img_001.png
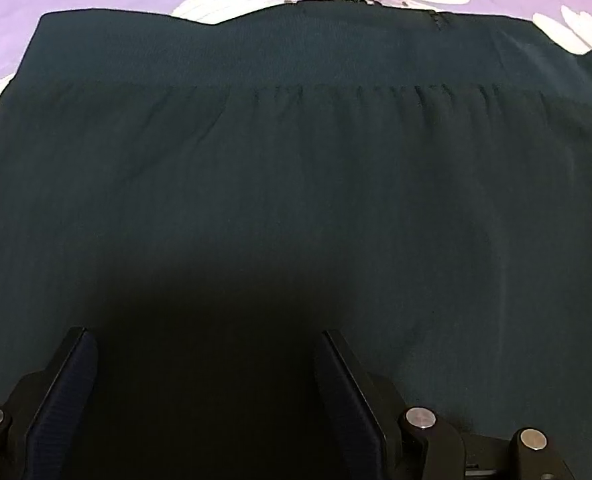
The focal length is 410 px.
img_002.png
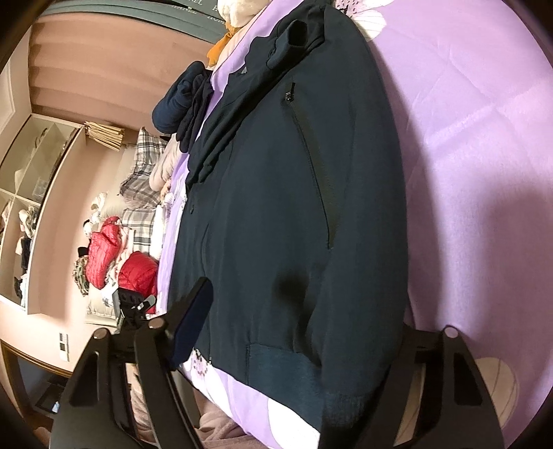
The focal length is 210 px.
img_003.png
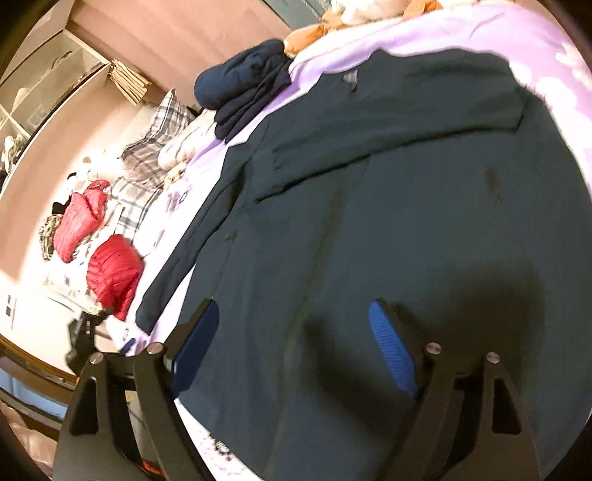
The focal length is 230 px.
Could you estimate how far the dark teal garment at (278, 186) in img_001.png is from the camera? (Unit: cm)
13.6
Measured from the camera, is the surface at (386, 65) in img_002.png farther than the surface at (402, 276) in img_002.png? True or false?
True
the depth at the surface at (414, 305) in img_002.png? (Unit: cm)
7.5
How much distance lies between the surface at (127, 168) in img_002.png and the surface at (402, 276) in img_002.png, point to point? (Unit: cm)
189.7
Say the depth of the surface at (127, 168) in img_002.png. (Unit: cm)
137.9
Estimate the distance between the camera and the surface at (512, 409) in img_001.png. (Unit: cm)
11.4
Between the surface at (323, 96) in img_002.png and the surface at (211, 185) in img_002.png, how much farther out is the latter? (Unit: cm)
20.1
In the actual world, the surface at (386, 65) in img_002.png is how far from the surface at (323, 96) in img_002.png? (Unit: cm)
6.0
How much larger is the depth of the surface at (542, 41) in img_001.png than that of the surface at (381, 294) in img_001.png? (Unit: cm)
9.0
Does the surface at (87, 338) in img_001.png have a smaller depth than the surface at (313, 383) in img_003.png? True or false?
True
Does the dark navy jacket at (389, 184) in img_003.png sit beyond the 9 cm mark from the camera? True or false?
True
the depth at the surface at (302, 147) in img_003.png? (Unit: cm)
28.7
